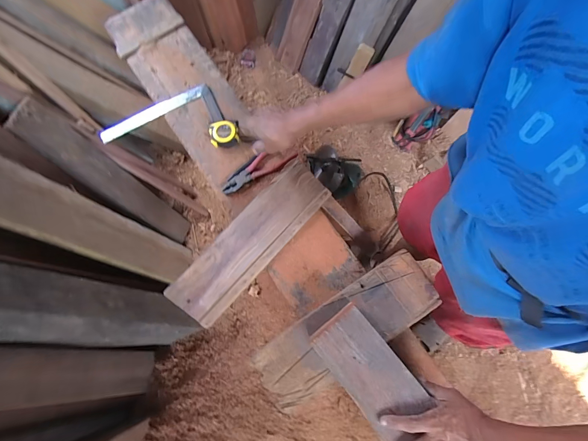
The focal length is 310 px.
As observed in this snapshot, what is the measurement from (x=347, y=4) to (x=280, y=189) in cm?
91.3

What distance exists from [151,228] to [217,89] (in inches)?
19.04

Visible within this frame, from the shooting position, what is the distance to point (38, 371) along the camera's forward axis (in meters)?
0.60

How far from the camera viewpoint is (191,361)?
86.8 cm

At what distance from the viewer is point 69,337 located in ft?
2.12

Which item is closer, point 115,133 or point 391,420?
point 391,420

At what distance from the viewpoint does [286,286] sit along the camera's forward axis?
0.67m

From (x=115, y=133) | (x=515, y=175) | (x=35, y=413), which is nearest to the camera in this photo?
(x=515, y=175)

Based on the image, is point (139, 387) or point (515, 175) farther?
point (139, 387)

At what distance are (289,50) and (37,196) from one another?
1138 mm

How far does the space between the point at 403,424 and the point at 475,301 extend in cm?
24.3

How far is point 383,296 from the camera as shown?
0.63 metres

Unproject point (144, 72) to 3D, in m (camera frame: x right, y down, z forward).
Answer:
(-0.379, -0.374, 0.783)

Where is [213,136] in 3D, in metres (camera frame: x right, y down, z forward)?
(-0.186, -0.193, 0.715)

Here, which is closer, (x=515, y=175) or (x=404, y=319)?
(x=515, y=175)

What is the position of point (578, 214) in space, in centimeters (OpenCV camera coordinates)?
(21.6, -0.5, 23.5)

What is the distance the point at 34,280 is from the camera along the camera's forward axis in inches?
23.93

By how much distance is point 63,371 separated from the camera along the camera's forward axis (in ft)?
2.10

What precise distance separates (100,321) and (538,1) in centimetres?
83.6

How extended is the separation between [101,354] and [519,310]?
34.34 inches

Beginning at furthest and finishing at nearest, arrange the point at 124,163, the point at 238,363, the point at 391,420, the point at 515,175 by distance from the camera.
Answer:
the point at 124,163 → the point at 238,363 → the point at 391,420 → the point at 515,175

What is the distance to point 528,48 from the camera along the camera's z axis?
0.742 ft

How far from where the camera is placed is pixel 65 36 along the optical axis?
3.160 ft
